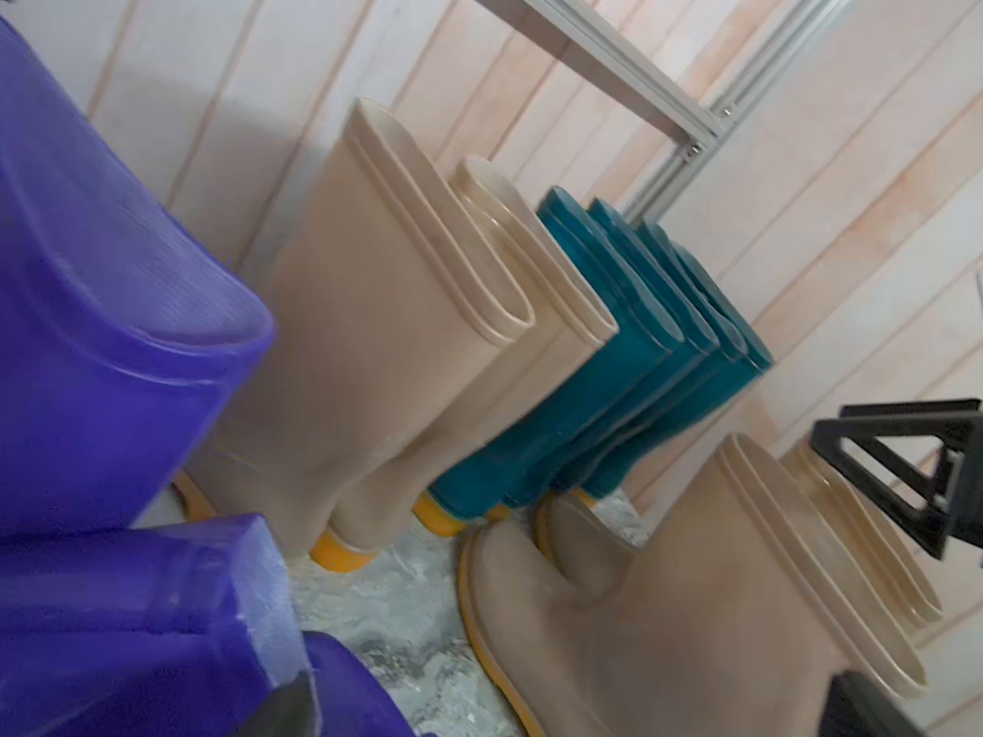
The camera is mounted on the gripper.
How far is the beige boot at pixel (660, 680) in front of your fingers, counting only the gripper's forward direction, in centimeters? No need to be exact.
24 cm

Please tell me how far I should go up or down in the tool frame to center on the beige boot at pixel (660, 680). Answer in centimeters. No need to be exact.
32 cm down

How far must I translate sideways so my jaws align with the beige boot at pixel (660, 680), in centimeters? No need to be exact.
6 cm to the right

